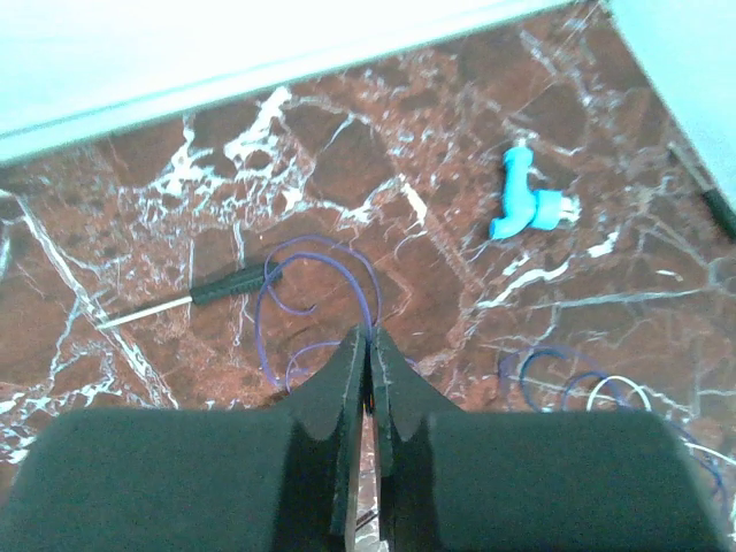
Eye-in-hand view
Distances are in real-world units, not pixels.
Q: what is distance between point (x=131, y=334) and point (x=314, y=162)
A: 21.4 cm.
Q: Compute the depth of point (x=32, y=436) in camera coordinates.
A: 31.4 cm.
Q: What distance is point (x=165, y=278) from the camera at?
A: 36.2 cm.
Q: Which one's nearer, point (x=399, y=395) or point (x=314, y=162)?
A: Point (x=399, y=395).
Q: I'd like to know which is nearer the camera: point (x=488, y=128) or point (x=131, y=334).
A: Point (x=131, y=334).
